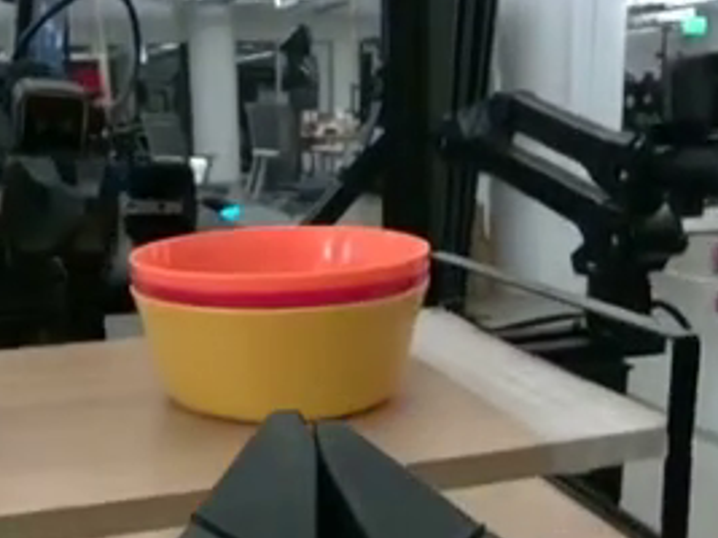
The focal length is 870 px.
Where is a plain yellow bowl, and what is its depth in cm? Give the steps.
Location: (281, 361)
Opposite edges: (155, 356), (407, 354)
Size in pixels = sqrt((407 - 155)**2 + (356 - 354)**2) = 252 px
Physical size ~ 9.8 cm
Distance = focal length * physical size / size in pixels = 870 * 9.8 / 252 = 33.8 cm
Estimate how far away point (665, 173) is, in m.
0.868
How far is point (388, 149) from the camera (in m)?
0.810
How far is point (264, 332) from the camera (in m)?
0.311
